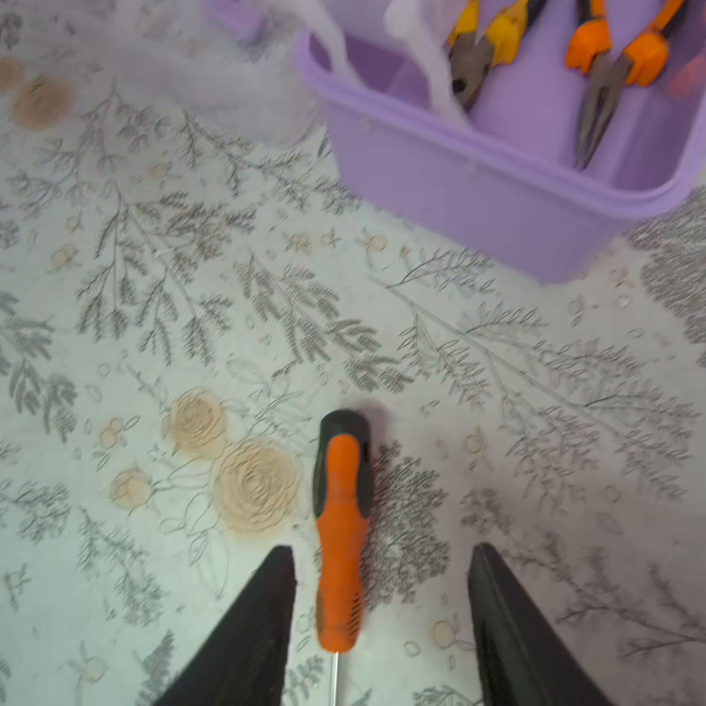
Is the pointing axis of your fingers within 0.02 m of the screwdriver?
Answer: no
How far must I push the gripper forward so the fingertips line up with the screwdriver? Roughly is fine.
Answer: Only counting the approach direction, the screwdriver is forward of the fingertip plane by 0.04 m.
